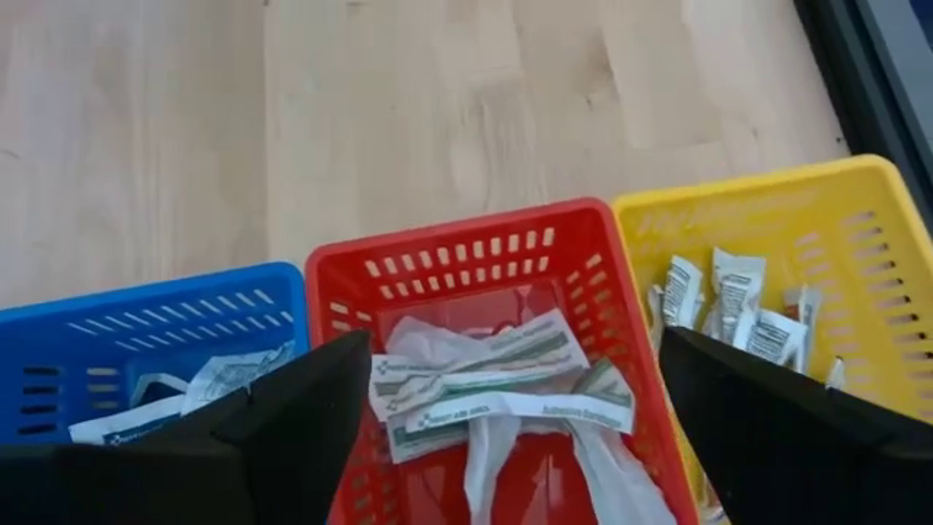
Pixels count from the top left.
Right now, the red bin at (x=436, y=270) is 9.1 centimeters from the gripper tips.
